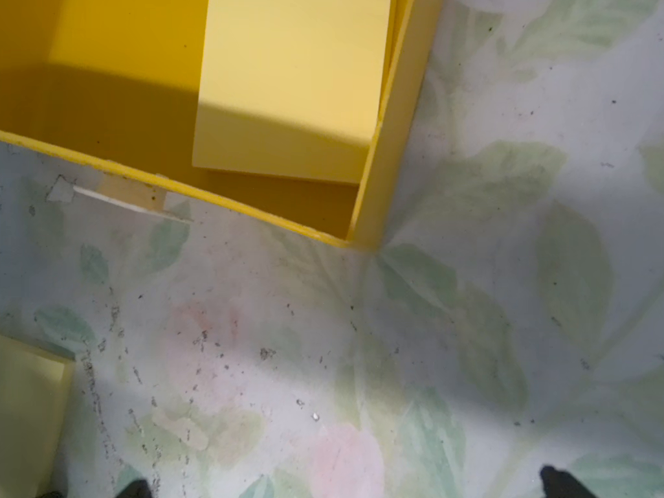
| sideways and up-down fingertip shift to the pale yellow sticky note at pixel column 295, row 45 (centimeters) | 2.3 to the left, 7.6 up |
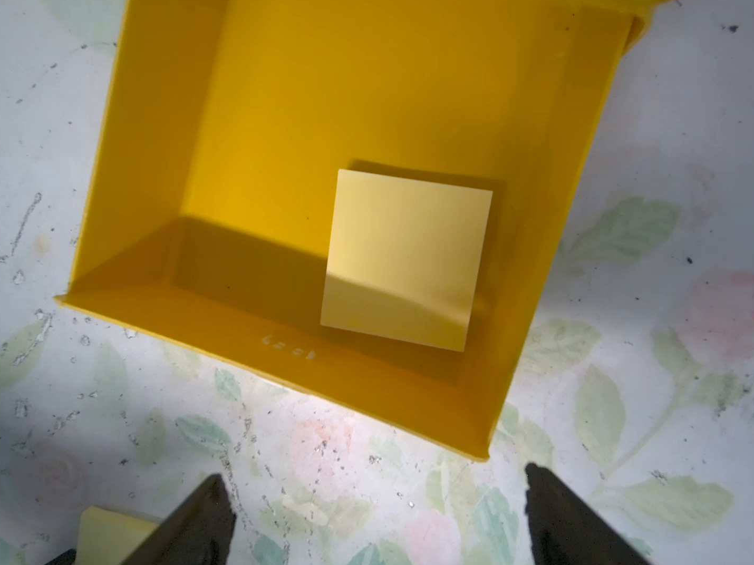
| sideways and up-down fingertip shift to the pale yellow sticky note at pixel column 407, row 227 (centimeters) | 1.4 to the right, 3.0 up |
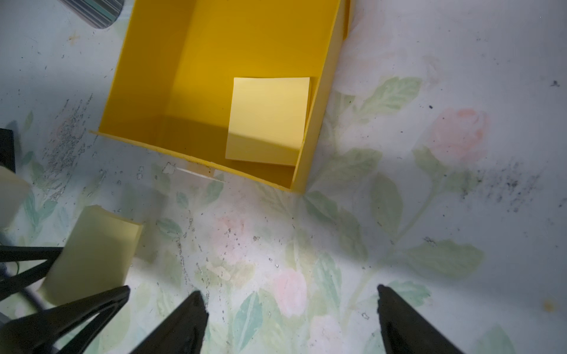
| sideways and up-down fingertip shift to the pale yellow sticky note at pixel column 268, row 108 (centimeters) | 2.3 to the left, 6.2 up |
